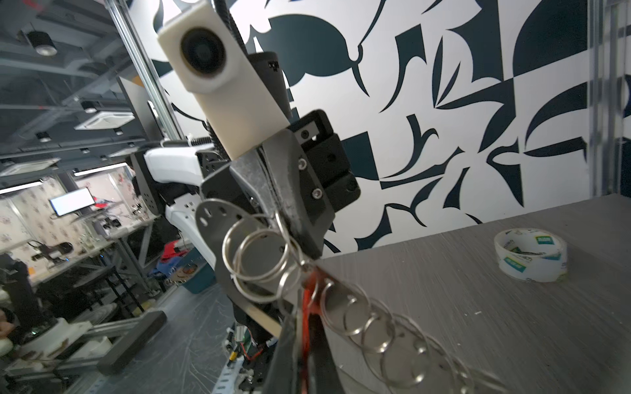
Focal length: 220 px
Could you check which is nearer to the camera, the surface at column 440, row 265 or the surface at column 209, row 22?
Answer: The surface at column 209, row 22.
What's the distance from my viewpoint to the surface at column 344, row 68?
Answer: 56.1 cm.
Guess how far the surface at column 372, row 162 is from the lens.
Answer: 62.5 cm.
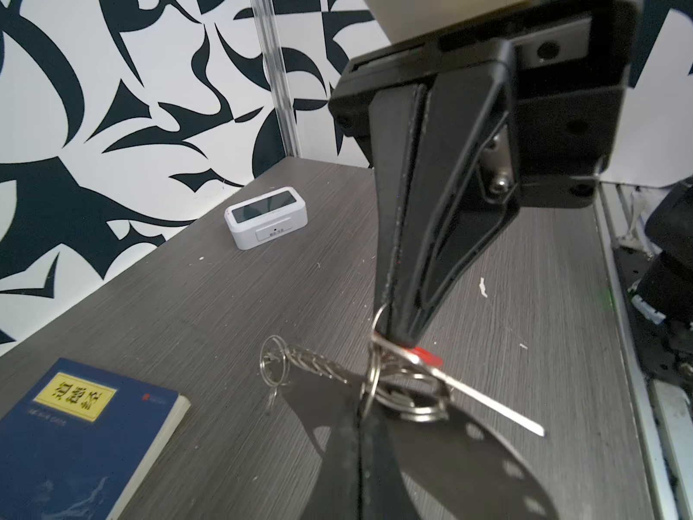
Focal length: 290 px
Could you check which is nearer to the camera, the surface at column 535, row 141 or the surface at column 105, row 306?
Answer: The surface at column 535, row 141.
What's the distance from my viewpoint to the surface at column 377, row 168?
Answer: 9.8 cm.
Guess how far the surface at column 523, row 375 is from the lens.
Answer: 31.1 cm.
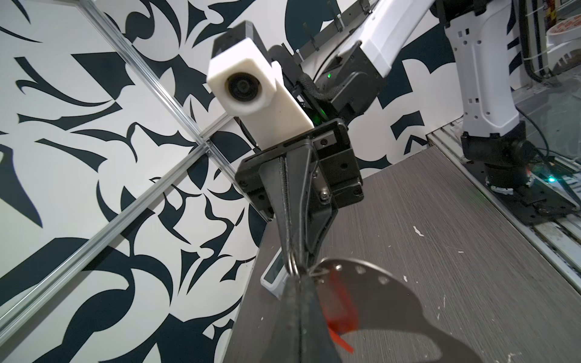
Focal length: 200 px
Could you check which is nearer to the camera, the surface at column 178, row 144 or the surface at column 508, row 314?
Answer: The surface at column 508, row 314.
What's the distance from my viewpoint to the surface at column 449, row 191?
Answer: 50.3 cm.
Guess how far the surface at column 122, row 184 is from the lens.
Answer: 53.4 cm.
